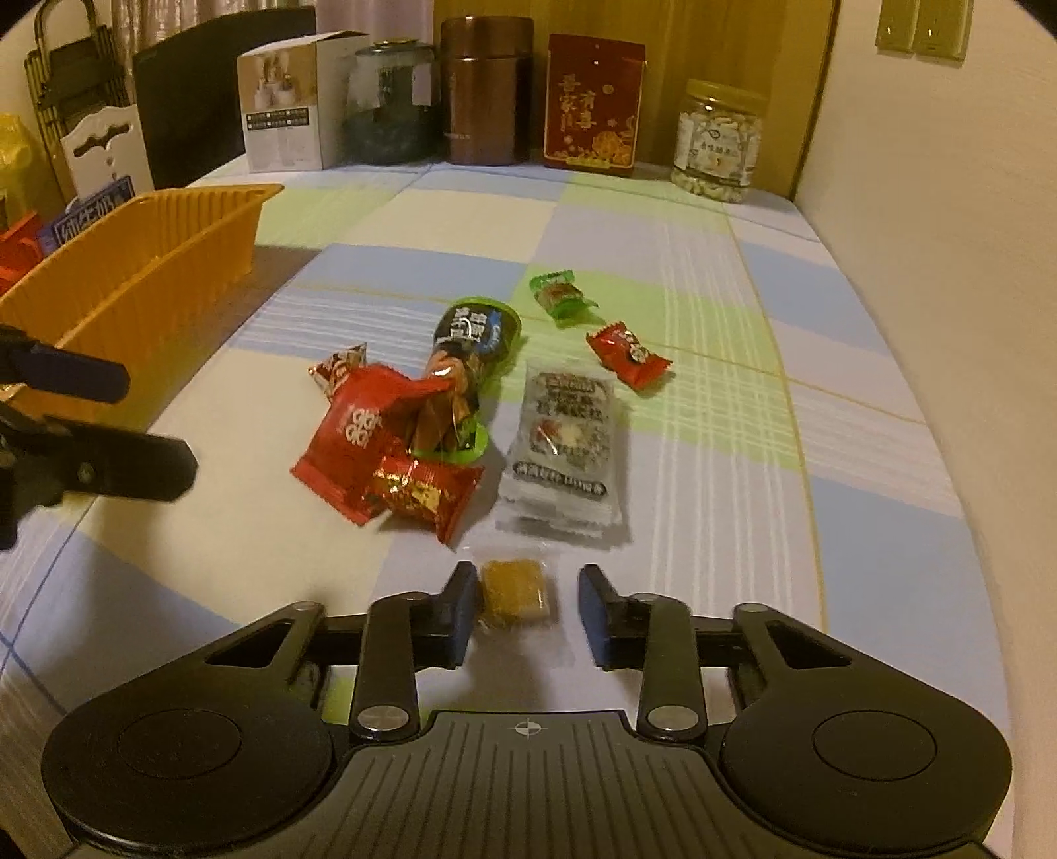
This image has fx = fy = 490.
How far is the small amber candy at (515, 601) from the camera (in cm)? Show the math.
Real span: about 2.3 cm
Edges: (514, 559), (517, 626)
Span in the image = sqrt((517 - 514)^2 + (626 - 559)^2) = 67 px
Distance = focal length * real span / span in the image = 490 * 2.3 / 67 = 16.8 cm
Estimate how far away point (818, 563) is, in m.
0.181
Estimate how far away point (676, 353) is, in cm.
27.2
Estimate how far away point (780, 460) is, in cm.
22.0
